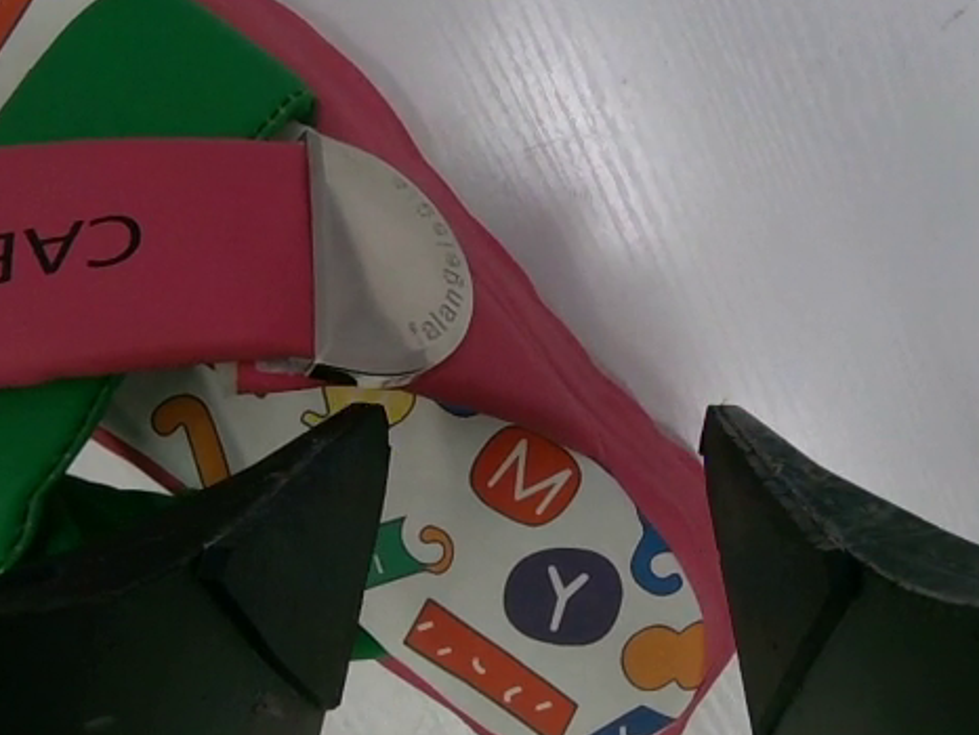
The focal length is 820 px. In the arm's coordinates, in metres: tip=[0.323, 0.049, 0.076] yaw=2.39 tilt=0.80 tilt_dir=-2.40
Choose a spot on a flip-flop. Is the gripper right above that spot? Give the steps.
Flip-flop: pixel (543, 595)
Going straight down, the gripper lands at: (538, 396)
Offset right in the picture ≈ 0.000 m
Offset up in the picture ≈ -0.045 m
Picture right, in the arm's axes = (cos(yaw), sin(yaw)) = (cos(2.39), sin(2.39)) = (-0.731, 0.683)
Picture up, in the arm's axes = (-sin(yaw), cos(yaw)) = (-0.683, -0.731)
Move = offset right × picture right + offset up × picture up = 0.000 × (-0.731, 0.683) + (-0.045) × (-0.683, -0.731) = (0.031, 0.033) m
Goal = tip + move = (0.323, 0.049) + (0.031, 0.033) = (0.354, 0.082) m
Length of the move = √(0.031² + 0.033²) = 0.045 m
Lined up (within 0.02 m)? 0.045 ≥ 0.02, so no
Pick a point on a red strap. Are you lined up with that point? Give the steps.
Red strap: pixel (95, 257)
Going straight down, the gripper lands at: (538, 396)
Offset right in the picture ≈ -0.068 m
Offset up in the picture ≈ 0.031 m
Picture right, in the arm's axes = (cos(yaw), sin(yaw)) = (cos(2.39), sin(2.39)) = (-0.731, 0.683)
Picture up, in the arm's axes = (-sin(yaw), cos(yaw)) = (-0.683, -0.731)
Move = offset right × picture right + offset up × picture up = -0.068 × (-0.731, 0.683) + 0.031 × (-0.683, -0.731) = (0.029, -0.069) m
Goal = tip + move = (0.323, 0.049) + (0.029, -0.069) = (0.352, -0.020) m
Length of the move = √(0.029² + (-0.069)²) = 0.075 m
Lined up (within 0.02 m)? 0.075 ≥ 0.02, so no
